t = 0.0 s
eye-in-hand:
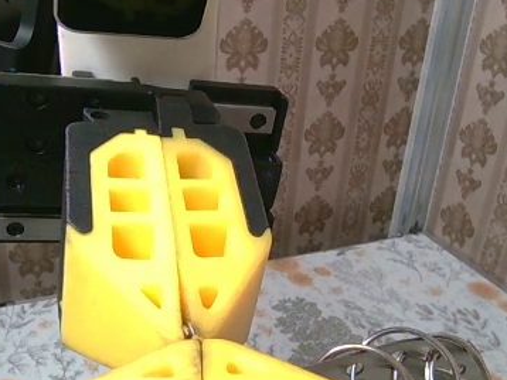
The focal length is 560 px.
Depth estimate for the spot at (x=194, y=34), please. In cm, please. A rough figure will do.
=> Approximately 17 cm.
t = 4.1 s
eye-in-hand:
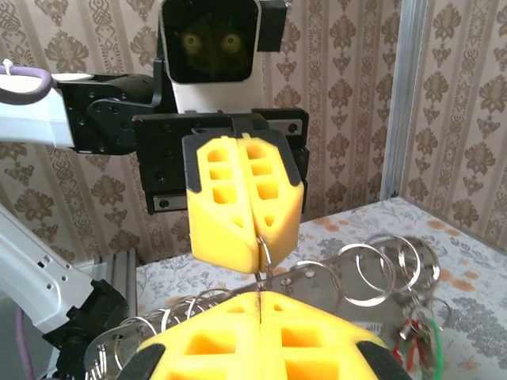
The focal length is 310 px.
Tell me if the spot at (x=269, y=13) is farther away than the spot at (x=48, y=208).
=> no
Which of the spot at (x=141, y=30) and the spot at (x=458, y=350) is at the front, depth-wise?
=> The spot at (x=458, y=350), by the look of it.
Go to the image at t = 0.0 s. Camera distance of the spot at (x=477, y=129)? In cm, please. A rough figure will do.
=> 84 cm from the camera.
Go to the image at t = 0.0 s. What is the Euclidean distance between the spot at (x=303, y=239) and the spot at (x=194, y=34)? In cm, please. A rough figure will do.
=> Approximately 76 cm.
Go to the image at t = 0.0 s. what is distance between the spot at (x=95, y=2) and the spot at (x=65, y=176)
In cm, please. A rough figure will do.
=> I get 5 cm.
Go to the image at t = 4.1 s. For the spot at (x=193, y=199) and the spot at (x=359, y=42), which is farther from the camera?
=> the spot at (x=359, y=42)
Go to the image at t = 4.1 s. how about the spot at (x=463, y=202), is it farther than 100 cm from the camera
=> no
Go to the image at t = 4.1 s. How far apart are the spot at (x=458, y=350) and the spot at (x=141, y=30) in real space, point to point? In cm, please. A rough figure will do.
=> Looks like 74 cm.
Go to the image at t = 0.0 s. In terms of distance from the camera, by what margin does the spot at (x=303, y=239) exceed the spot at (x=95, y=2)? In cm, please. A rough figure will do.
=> by 76 cm
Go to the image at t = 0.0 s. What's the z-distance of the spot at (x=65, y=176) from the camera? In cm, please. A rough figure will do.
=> Depth: 14 cm.
